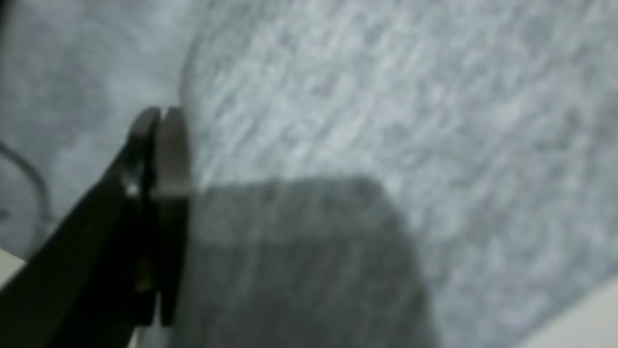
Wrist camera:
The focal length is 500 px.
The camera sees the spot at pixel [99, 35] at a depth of 22.0 centimeters.
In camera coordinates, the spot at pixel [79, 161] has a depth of 22.0 centimeters.
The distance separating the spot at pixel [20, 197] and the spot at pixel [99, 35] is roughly 8.7 centimeters.
